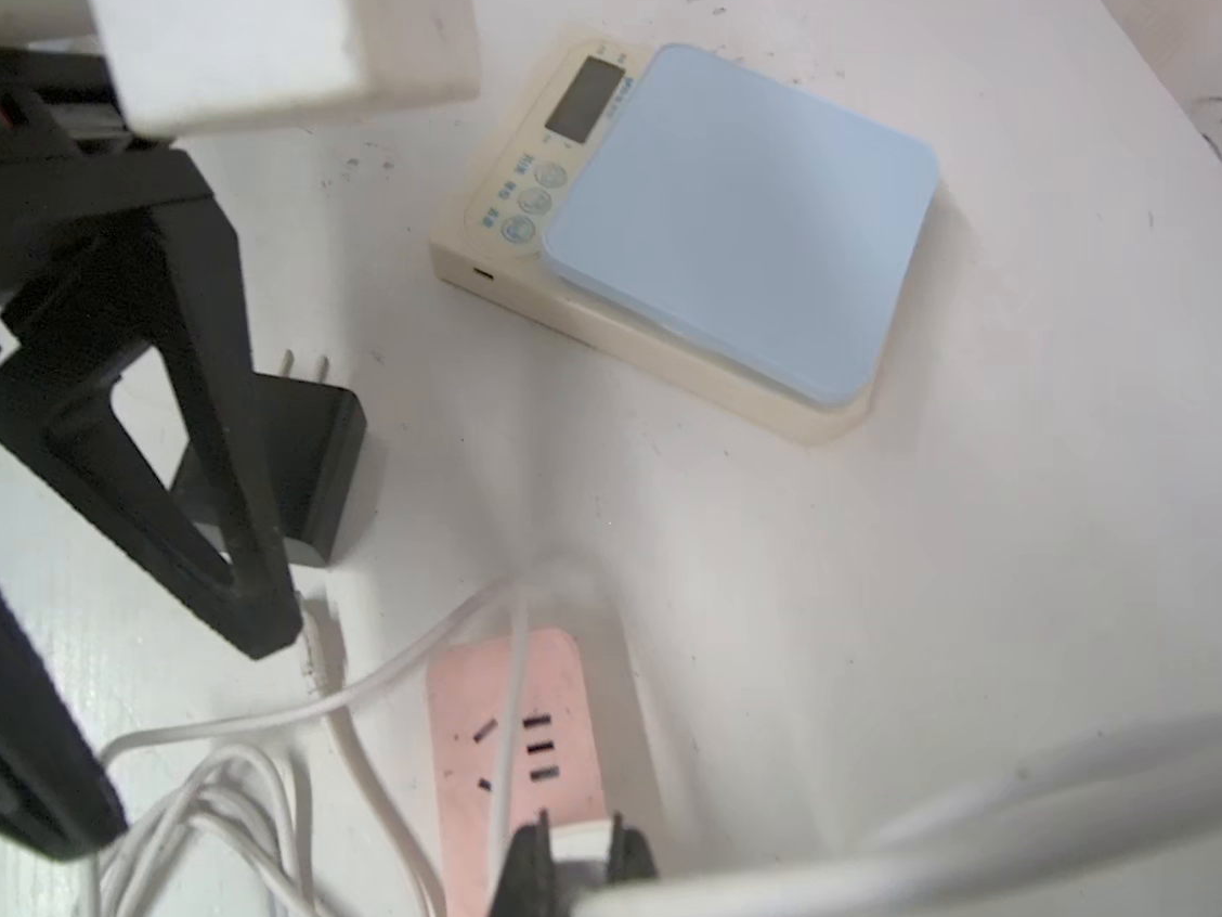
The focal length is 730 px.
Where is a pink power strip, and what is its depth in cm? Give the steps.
Location: (557, 778)
Endpoints: (437, 814), (603, 799)
Apparent size = sqrt((603 - 437)^2 + (814 - 799)^2) = 167 px
Real size ≈ 4.4 cm
Depth = focal length * real size / apparent size = 730 * 4.4 / 167 = 19.2 cm
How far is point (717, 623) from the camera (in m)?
0.245
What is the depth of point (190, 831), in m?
0.208
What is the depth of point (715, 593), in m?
0.249
